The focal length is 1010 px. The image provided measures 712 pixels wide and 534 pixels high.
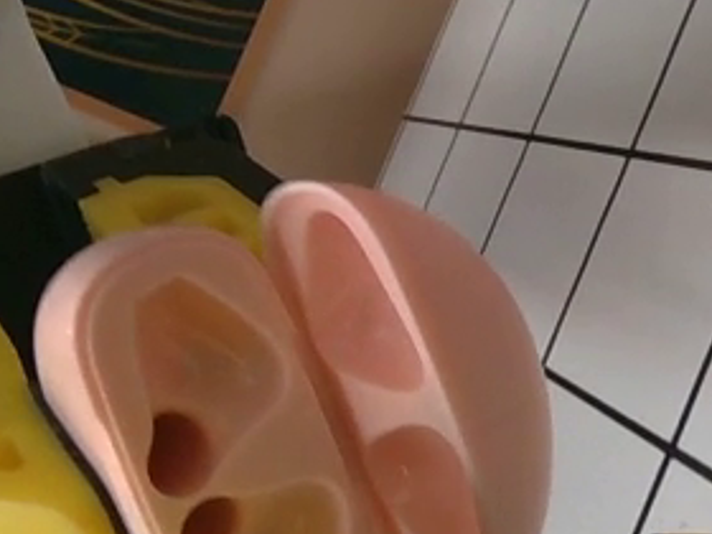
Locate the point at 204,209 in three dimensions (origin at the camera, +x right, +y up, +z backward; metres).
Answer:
(-0.022, 0.008, -0.150)

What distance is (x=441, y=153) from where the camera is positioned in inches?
24.47

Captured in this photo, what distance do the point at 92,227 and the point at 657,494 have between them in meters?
0.243

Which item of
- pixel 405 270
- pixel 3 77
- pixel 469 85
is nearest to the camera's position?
pixel 405 270

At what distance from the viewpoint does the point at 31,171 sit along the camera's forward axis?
17.2cm

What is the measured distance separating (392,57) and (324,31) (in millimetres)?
55

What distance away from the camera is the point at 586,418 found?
0.386 m

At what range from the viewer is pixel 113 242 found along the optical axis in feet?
0.327

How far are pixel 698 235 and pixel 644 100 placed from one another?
90 millimetres

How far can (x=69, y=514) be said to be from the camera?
98mm

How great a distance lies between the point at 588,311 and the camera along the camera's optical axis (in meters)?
0.409

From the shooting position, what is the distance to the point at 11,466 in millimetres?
106

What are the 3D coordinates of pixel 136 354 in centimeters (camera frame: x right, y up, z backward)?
(-2.0, -0.8, -9.6)

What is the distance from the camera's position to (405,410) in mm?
97

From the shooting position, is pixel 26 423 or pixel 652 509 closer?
pixel 26 423

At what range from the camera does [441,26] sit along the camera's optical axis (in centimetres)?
70.7

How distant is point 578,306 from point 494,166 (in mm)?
146

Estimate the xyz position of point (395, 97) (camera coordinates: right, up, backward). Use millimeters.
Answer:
(30, 125, -741)

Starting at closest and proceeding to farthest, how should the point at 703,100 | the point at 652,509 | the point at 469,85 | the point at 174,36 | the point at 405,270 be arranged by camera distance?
the point at 405,270, the point at 652,509, the point at 703,100, the point at 469,85, the point at 174,36

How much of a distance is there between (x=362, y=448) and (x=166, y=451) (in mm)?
19

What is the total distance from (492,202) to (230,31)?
301mm

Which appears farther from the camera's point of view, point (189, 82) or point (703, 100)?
point (189, 82)
